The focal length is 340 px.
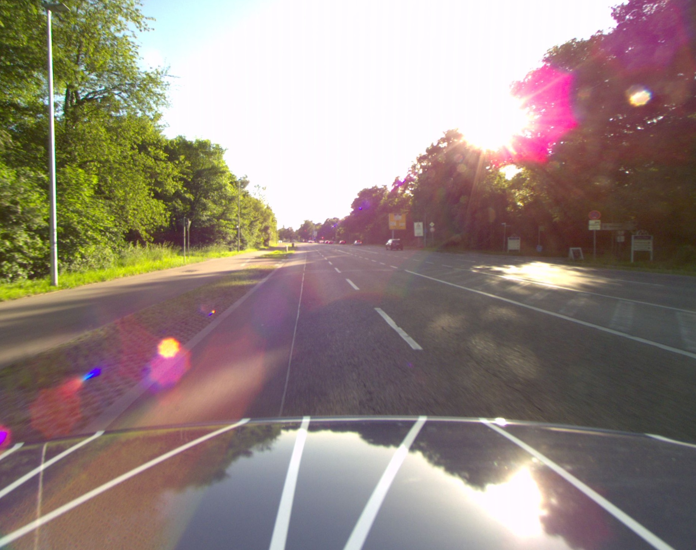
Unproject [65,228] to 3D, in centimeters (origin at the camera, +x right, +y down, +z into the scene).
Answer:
(-1006, -163, 1101)

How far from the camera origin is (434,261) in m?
25.4

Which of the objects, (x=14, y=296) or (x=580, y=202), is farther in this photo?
(x=580, y=202)

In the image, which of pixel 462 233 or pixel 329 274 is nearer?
pixel 329 274

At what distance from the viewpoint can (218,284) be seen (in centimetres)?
1250

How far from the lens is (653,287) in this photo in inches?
495

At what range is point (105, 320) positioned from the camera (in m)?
6.88

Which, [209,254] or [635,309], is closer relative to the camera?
[635,309]

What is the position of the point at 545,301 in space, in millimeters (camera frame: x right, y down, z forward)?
(5019, 631, 9731)

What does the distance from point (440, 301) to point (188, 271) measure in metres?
13.6

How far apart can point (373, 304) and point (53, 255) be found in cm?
972

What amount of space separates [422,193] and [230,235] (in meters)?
31.6

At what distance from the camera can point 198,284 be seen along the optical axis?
42.0 feet

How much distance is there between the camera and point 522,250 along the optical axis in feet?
122

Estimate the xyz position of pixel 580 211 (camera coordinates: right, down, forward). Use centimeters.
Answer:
(1534, -441, 2484)

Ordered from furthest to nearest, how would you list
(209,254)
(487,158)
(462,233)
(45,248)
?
(462,233) > (487,158) > (209,254) > (45,248)

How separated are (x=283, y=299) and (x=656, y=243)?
85.5 ft

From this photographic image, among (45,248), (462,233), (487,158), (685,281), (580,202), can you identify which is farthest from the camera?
(462,233)

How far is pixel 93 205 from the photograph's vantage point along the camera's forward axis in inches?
521

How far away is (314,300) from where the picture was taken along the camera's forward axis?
31.7 feet

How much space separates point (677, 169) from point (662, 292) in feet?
37.3

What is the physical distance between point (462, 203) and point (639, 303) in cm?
3860

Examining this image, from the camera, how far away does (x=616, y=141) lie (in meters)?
23.2
